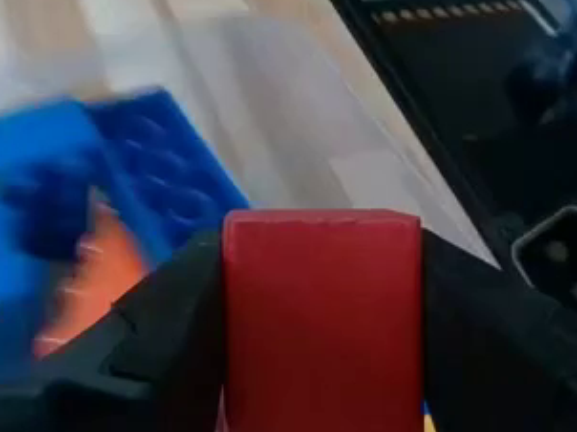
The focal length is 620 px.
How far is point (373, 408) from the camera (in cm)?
8.9
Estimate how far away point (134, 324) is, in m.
0.070
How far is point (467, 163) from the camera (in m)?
0.314
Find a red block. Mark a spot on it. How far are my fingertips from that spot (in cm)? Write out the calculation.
Where the fingertips would meet: pixel (311, 261), depth ≈ 11.0 cm
Red block: pixel (321, 272), depth ≈ 9.0 cm
Ahead = object depth - fingertip depth = 9.0 - 11.0 = -2.0 cm
Right of the fingertips ≈ 0.0 cm
Down from the fingertips ≈ -0.2 cm
Total distance = sqrt(ahead^2 + right^2 + down^2) = sqrt((-2.0)^2 + 0.0^2 + (-0.2)^2) = 2.0 cm
